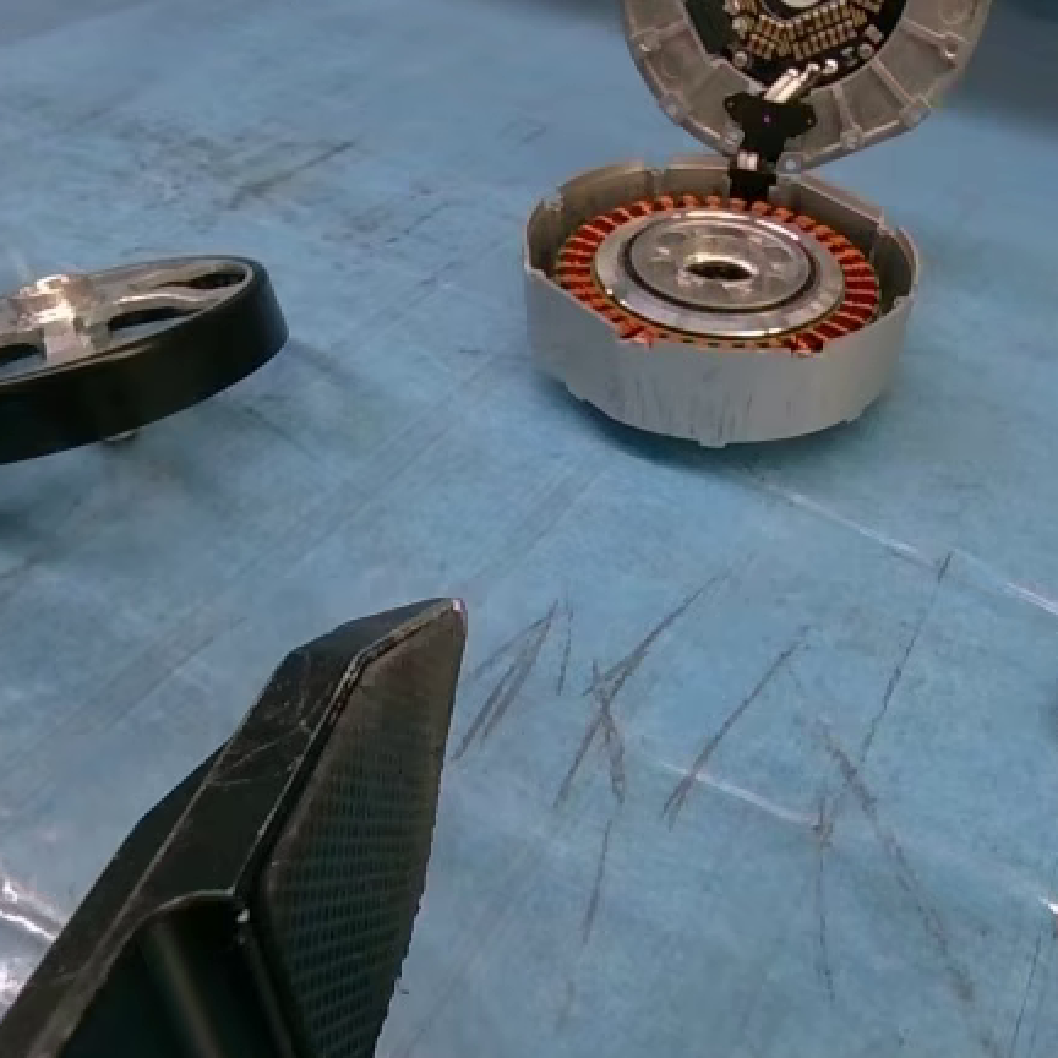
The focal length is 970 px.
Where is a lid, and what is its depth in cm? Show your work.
Pixel: (865, 35)
Edge pixels: (635, 61), (966, 61)
Apparent size = 966 - 635 = 331 px
Real size ≈ 9.3 cm
Distance = focal length * real size / apparent size = 970 * 9.3 / 331 = 27.3 cm
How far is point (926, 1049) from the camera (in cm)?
14.2
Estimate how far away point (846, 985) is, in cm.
14.8
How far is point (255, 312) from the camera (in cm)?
19.8
